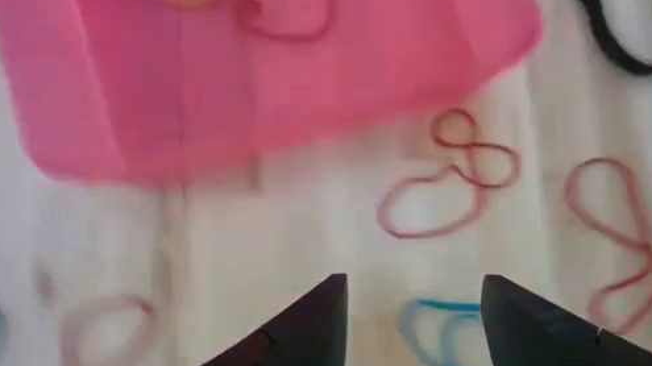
Fingertips to the pink bin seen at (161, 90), what's the distance? Answer in a sentence.

The pink bin lies roughly 22.8 cm from the fingertips.

How far are the fingers' ends from the black strip? Tell me briefly.

Distance from the fingertips to the black strip: 27.7 cm.

